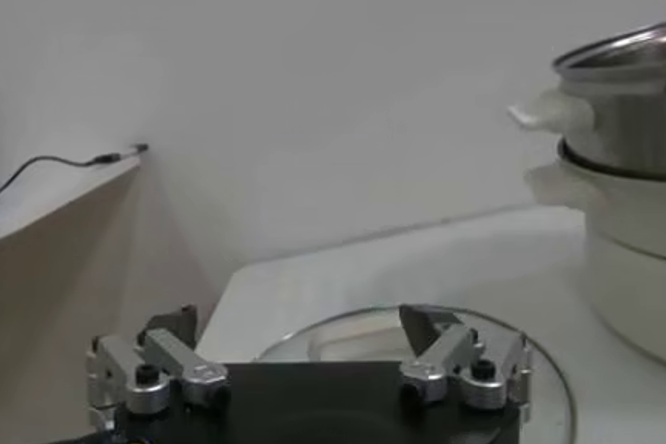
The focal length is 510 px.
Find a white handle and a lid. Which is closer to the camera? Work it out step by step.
White handle: pixel (557, 113), depth ≈ 35.8 cm
Lid: pixel (363, 335), depth ≈ 41.2 cm
Comparison: 35.8 < 41.2
Closer: white handle
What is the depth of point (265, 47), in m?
0.708
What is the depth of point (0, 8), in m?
0.757
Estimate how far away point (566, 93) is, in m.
0.371
